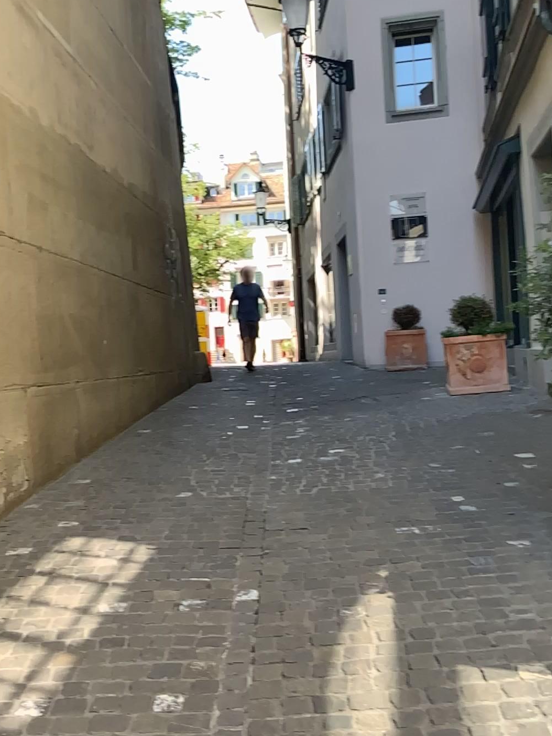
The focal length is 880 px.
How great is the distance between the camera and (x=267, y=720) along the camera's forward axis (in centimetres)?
251

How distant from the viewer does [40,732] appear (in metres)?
2.47

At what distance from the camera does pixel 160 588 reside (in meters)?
3.56

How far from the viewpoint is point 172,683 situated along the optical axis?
2.75 metres

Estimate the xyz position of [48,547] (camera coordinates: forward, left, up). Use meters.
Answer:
(4.11, 1.07, -0.84)

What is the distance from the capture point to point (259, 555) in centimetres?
393

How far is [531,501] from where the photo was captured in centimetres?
446

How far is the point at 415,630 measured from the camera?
302 cm

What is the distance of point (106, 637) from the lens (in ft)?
10.1

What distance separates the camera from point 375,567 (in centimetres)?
367
